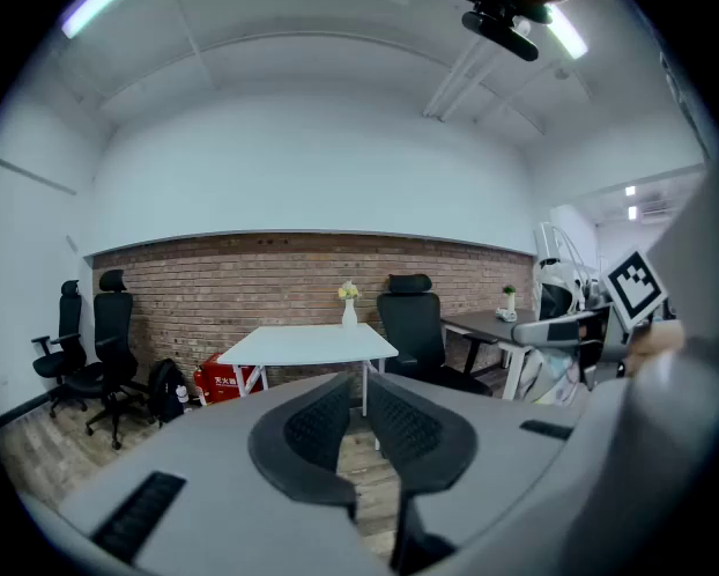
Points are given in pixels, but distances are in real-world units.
> How far are the spot at pixel <361, 437> and the spot at pixel <502, 275> from each other?
7.2 feet.
> How far are the spot at pixel <324, 298> and the spot at pixel <364, 346> from each other?
1.9 feet.
> How far are the spot at pixel <430, 148> and the spot at pixel <454, 309> from each other?
5.2 feet.
> Which one is more distant from the lens: the spot at pixel <364, 346> or the spot at pixel <430, 148>?
The spot at pixel <430, 148>.
